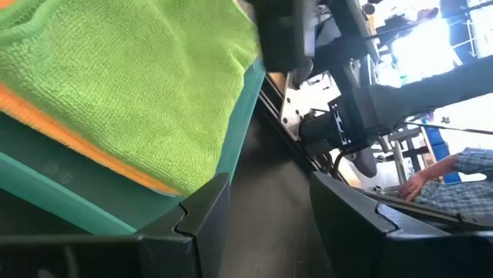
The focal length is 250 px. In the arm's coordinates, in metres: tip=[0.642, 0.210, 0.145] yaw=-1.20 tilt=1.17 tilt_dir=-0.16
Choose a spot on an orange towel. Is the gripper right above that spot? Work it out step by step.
Orange towel: at (18, 108)
Where the gripper would land: (161, 219)
Error right in the image ~ -0.087 m
Error up in the image ~ 0.037 m
Image right, in the arm's axes = (cos(yaw), sin(yaw)) = (cos(-1.20), sin(-1.20)) = (0.362, -0.932)
Image up, in the arm's axes = (-sin(yaw), cos(yaw)) = (0.932, 0.362)
Move = error right * image right + error up * image up = -0.087 * (0.362, -0.932) + 0.037 * (0.932, 0.362) = (0.003, 0.094) m
Target = tip + move = (0.642, 0.210) + (0.003, 0.094) = (0.645, 0.304) m
Length of the move = sqrt(0.003**2 + 0.094**2) = 0.094 m
Lined up (within 0.02 m)? 0.094 >= 0.02, so no
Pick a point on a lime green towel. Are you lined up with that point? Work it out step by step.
Lime green towel: at (129, 66)
Where the gripper would land: (161, 219)
Error right in the image ~ -0.048 m
Error up in the image ~ 0.096 m
Image right, in the arm's axes = (cos(yaw), sin(yaw)) = (cos(-1.20), sin(-1.20)) = (0.362, -0.932)
Image up, in the arm's axes = (-sin(yaw), cos(yaw)) = (0.932, 0.362)
Move = error right * image right + error up * image up = -0.048 * (0.362, -0.932) + 0.096 * (0.932, 0.362) = (0.072, 0.079) m
Target = tip + move = (0.642, 0.210) + (0.072, 0.079) = (0.714, 0.289) m
Length of the move = sqrt(0.072**2 + 0.079**2) = 0.107 m
Lined up (within 0.02 m)? 0.107 >= 0.02, so no
